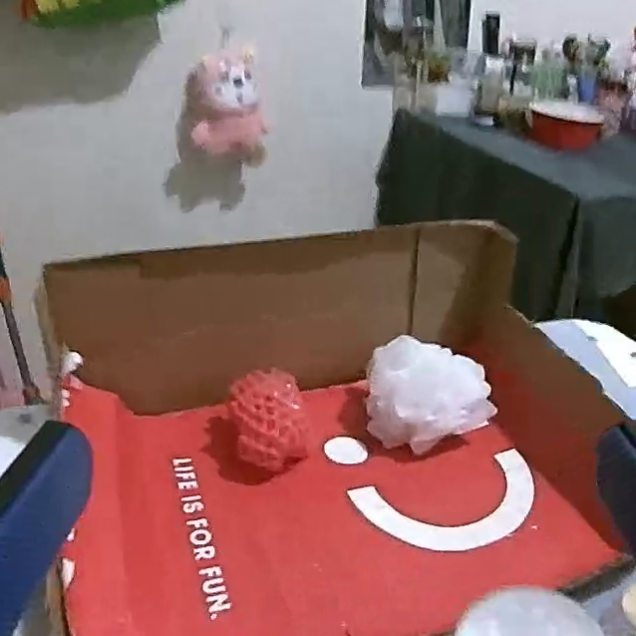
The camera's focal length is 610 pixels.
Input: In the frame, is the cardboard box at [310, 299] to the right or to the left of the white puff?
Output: Left
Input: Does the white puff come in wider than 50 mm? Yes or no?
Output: Yes
